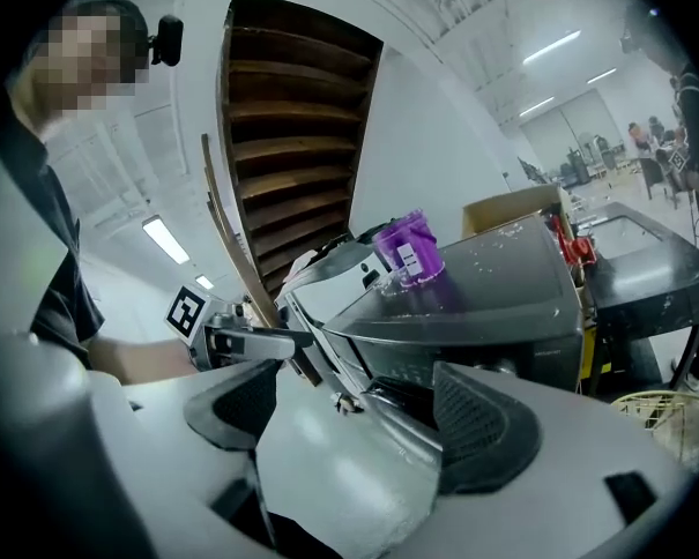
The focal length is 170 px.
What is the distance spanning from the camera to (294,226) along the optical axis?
5.597 ft

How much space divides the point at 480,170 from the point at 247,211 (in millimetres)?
1869

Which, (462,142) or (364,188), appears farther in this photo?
(364,188)

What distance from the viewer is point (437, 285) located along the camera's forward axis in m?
0.36

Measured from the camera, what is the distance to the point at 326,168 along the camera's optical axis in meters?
1.52

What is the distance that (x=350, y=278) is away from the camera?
2.688 ft

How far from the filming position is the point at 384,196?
1.64 m

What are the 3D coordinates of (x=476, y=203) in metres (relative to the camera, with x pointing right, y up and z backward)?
(0.704, 0.424, -0.797)

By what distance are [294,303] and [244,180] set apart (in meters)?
0.99

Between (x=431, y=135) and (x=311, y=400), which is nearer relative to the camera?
(x=431, y=135)

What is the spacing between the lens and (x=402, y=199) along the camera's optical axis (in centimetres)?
153.3

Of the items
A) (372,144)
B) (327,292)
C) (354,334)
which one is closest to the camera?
(354,334)

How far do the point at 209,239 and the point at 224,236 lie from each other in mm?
1399

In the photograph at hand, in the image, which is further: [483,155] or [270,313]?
[270,313]

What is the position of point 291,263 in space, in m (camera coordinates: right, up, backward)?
(-0.672, 0.182, -1.975)

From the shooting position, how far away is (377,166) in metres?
1.51

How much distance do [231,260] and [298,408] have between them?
1.65 meters

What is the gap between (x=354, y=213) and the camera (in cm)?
201.0

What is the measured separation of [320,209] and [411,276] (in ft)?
5.45

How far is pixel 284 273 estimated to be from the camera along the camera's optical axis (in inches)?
76.85

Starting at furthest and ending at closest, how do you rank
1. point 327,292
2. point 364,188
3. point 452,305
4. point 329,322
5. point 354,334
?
point 364,188 > point 327,292 > point 329,322 > point 354,334 > point 452,305

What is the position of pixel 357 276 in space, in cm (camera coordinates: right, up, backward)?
(3.9, 1.4, -84.2)

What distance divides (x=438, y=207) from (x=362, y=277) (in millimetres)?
1067
